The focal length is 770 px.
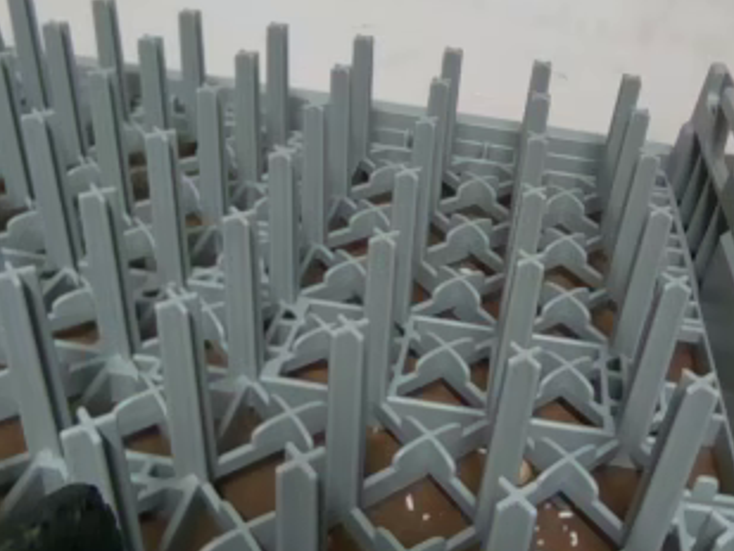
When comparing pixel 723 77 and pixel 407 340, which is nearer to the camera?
pixel 407 340

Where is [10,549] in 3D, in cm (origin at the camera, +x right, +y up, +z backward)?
(-3.4, -2.7, -8.1)

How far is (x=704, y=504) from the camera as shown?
278 millimetres

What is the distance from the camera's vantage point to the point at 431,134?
0.418 meters

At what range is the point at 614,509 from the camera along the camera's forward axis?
28.6 cm

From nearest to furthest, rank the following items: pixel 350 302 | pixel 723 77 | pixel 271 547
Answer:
pixel 271 547, pixel 350 302, pixel 723 77

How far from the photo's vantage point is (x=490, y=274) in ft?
1.342

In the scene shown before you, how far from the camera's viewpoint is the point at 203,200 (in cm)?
41.3

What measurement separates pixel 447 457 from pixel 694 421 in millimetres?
98

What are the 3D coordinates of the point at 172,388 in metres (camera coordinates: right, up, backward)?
(-0.061, -0.036, -0.256)

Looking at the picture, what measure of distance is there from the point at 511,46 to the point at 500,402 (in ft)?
1.296

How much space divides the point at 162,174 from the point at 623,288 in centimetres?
22.2

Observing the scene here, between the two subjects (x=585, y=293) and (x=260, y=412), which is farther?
(x=585, y=293)

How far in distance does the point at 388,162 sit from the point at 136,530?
12.58 inches

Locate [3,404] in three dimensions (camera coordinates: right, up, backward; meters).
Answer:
(-0.135, -0.048, -0.309)

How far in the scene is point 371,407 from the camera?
31.7cm

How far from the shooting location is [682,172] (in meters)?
0.463

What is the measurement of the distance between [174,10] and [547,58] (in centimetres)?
28.3

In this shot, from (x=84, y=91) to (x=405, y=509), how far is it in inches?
12.70

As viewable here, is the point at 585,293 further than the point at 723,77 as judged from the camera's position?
No

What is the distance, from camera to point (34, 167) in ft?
1.252

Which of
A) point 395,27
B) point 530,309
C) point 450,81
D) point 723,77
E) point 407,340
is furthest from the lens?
point 395,27

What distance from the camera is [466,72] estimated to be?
578mm
